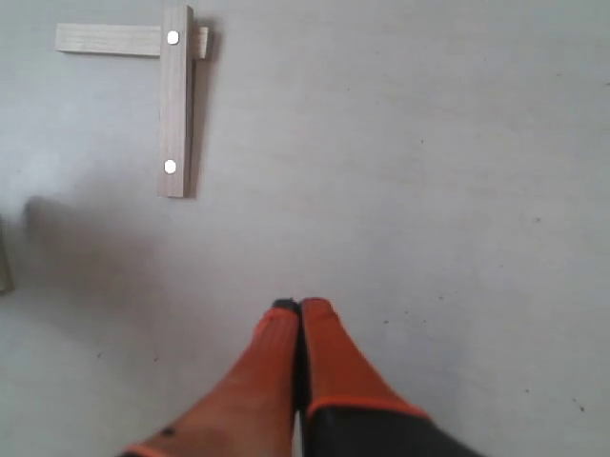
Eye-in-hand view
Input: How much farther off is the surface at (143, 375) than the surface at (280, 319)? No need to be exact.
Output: 7 in
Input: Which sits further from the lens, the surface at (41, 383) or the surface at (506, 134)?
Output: the surface at (41, 383)
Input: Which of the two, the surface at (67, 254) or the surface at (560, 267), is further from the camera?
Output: the surface at (67, 254)
